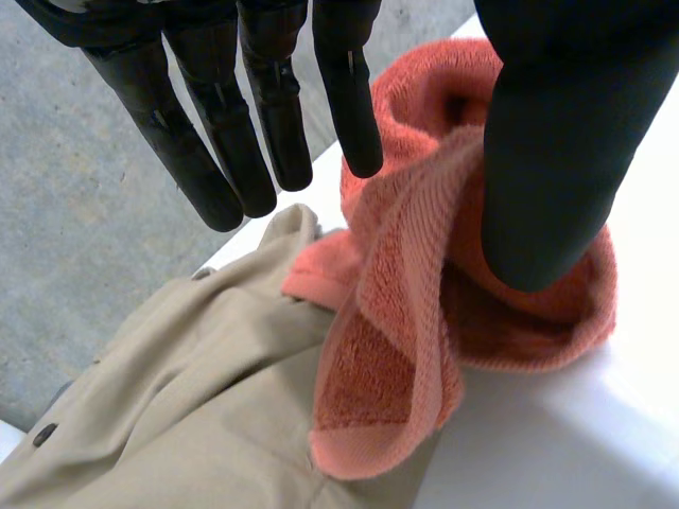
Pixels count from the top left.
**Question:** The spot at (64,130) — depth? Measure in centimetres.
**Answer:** 48.2 cm from the camera.

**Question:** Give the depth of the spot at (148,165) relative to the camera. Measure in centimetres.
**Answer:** The camera is 52.8 cm from the spot at (148,165).

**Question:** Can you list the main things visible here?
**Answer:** A black robot hand, a coral red towel, a beige garment with a dark button, a white surface and a grey floor are in view.

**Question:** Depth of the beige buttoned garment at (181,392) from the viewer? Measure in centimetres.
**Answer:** 18.0 cm or so.

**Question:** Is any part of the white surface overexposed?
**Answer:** Yes, towards the right side.

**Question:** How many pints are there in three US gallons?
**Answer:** There are 24 US pints in three US gallons.

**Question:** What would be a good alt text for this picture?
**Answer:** A black robotic hand hovers over crumpled fabric on a white surface.

